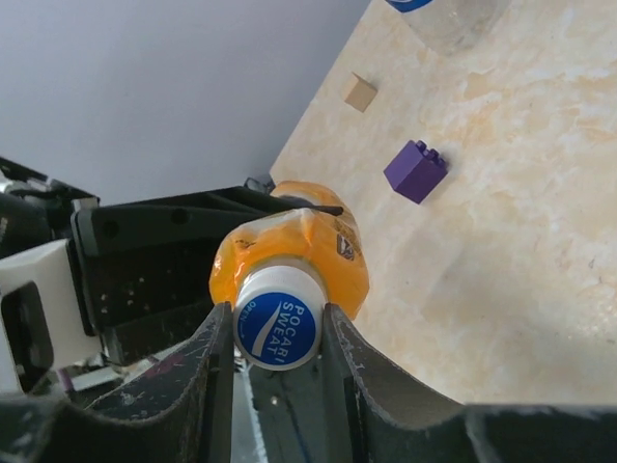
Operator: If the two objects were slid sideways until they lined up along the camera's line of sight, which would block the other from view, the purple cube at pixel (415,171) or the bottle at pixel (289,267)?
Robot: the bottle
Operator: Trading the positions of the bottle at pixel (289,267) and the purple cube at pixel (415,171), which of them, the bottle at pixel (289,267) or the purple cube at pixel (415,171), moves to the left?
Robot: the purple cube
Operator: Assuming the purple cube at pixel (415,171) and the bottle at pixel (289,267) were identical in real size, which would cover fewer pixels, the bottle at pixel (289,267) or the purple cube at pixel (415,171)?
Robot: the purple cube
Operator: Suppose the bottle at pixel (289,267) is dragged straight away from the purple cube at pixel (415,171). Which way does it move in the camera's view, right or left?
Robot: left
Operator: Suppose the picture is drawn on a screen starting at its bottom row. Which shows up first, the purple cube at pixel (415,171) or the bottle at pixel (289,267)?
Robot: the bottle
